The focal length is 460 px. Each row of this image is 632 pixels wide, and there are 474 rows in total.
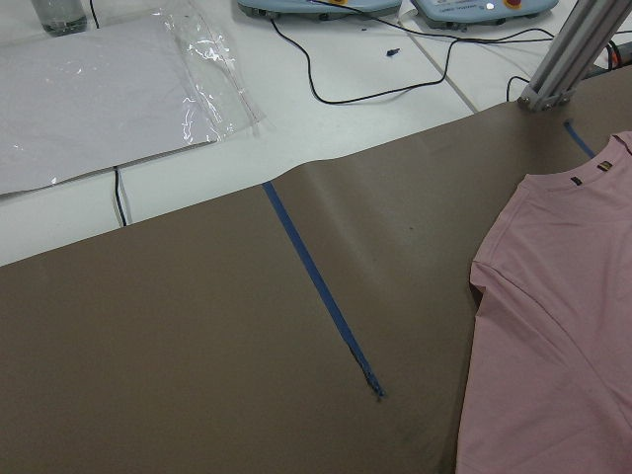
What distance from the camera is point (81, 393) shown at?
1.246 feet

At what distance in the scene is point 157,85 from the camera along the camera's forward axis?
70.2 centimetres

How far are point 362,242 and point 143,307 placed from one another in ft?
0.731

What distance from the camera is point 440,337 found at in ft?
1.427

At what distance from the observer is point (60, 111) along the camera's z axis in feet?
2.152

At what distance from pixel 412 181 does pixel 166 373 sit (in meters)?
0.328

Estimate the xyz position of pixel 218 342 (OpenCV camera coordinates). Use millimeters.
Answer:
(-88, 92, 412)

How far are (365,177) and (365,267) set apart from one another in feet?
0.379

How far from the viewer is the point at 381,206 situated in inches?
19.85

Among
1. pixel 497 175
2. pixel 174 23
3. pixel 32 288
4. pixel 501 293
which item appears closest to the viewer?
pixel 32 288

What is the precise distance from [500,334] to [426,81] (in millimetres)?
493

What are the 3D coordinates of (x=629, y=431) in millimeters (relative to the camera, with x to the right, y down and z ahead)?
(276, 169, 402)

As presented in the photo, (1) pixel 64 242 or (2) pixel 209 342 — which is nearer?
(2) pixel 209 342

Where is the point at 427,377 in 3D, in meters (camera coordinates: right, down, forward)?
(0.100, 0.124, 0.414)

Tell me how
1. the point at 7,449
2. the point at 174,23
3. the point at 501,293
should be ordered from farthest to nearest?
the point at 174,23
the point at 501,293
the point at 7,449

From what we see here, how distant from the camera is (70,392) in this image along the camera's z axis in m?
0.379

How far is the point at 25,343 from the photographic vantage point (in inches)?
15.59

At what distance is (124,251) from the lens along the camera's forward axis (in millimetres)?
448

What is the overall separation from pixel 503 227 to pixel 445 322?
0.138m

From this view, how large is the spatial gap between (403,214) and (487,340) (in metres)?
0.155

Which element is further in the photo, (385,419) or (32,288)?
(32,288)

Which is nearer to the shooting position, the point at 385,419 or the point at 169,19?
the point at 385,419

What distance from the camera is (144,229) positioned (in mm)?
462
